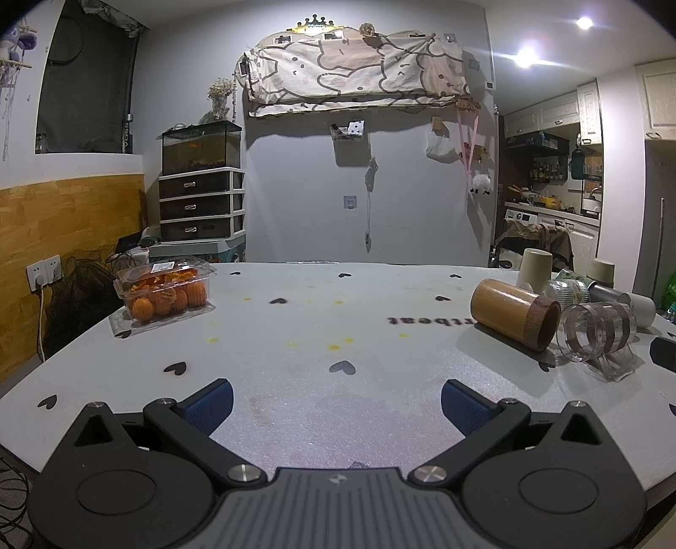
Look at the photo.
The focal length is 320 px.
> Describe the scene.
A black two-fingered gripper with blue pads faces a white table decorated with dark hearts. A clear plastic container of orange-brown items sits on the left, and several cups and clear containers are grouped on the right. Behind the table are a drawer unit, a cloth-covered object on the wall and a kitchen area.
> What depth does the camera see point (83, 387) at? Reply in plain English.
The distance between the lens and point (83, 387) is 26.5 cm.
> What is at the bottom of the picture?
It is a black gripper with two blue-padded fingers.
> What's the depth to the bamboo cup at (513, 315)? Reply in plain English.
Along the camera's viewing axis, the bamboo cup at (513, 315) is 35.9 cm out.
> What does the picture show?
A robot gripper in front of a white table in a home, with cups and containers on the table and a kitchen in the background.
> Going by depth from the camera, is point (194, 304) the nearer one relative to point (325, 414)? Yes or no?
No
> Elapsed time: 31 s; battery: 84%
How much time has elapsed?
31 s
